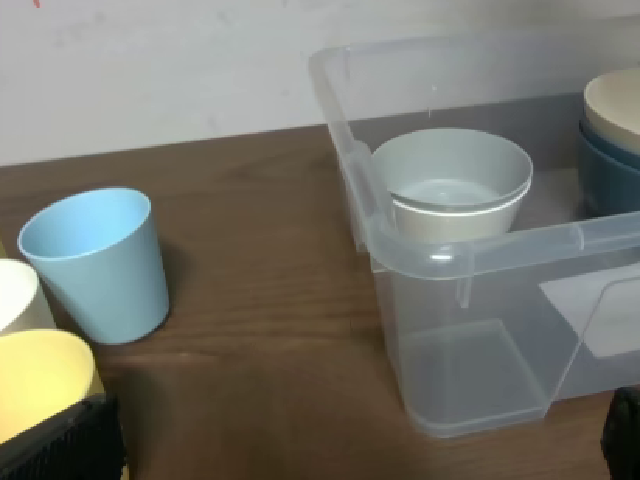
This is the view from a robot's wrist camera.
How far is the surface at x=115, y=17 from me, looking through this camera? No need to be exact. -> about 52 cm
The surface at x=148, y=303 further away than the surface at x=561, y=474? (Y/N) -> Y
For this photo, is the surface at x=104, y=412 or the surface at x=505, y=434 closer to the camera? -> the surface at x=104, y=412
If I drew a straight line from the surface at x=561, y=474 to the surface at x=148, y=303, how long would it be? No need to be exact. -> about 26 cm
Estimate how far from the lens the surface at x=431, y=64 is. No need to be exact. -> about 39 cm
